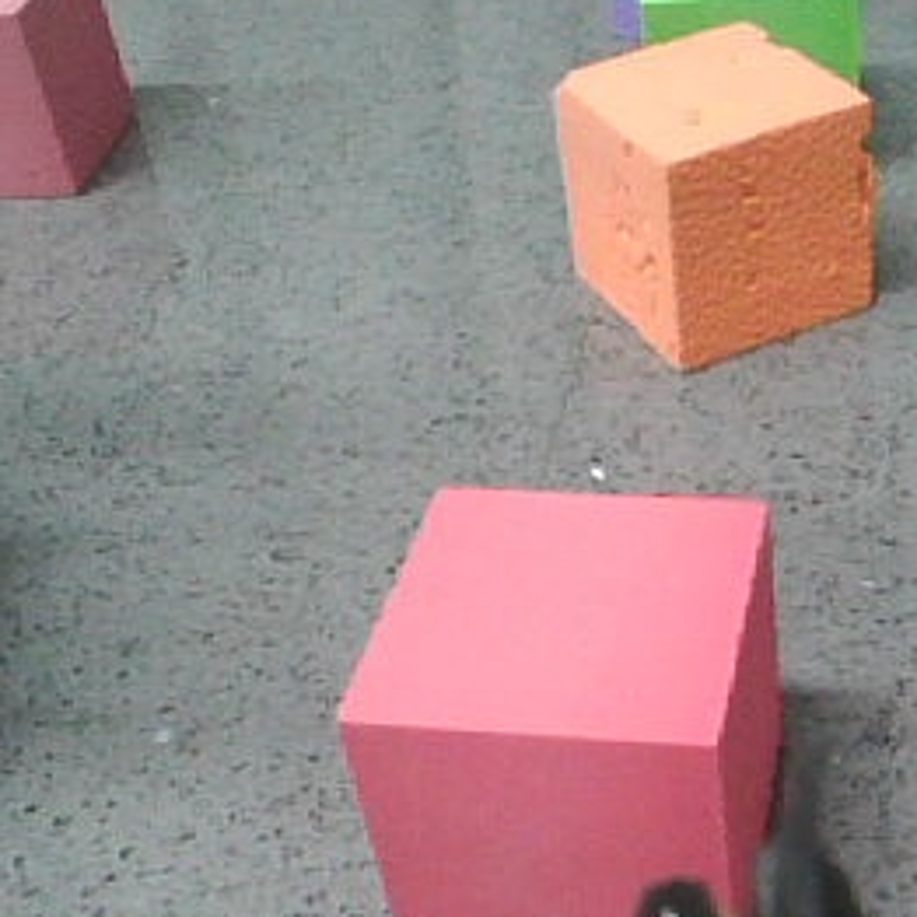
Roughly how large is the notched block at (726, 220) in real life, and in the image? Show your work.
Physical size ~ 8.6 cm
Edge pixels: (703, 33), (743, 349)
Size in pixels = sqrt((743 - 703)**2 + (349 - 33)**2) = 319 px
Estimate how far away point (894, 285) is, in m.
0.47
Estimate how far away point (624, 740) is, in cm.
26.5
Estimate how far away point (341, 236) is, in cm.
51.5
